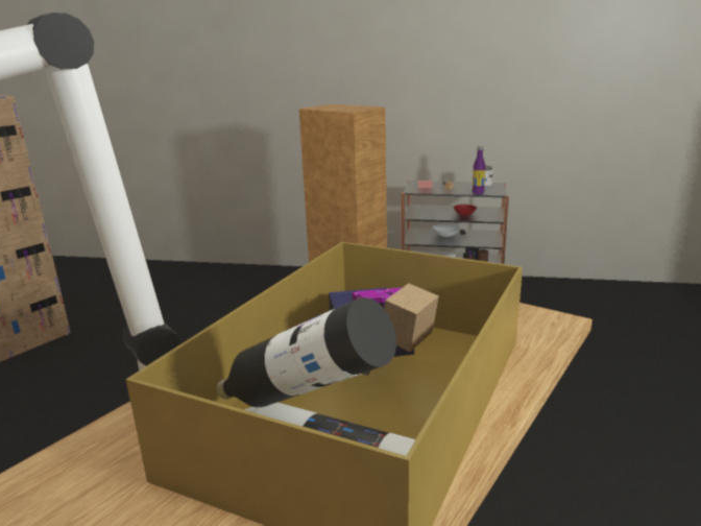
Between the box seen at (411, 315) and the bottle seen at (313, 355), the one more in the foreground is the bottle.
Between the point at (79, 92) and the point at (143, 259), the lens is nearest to the point at (79, 92).
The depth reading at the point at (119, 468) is 33.9 inches.
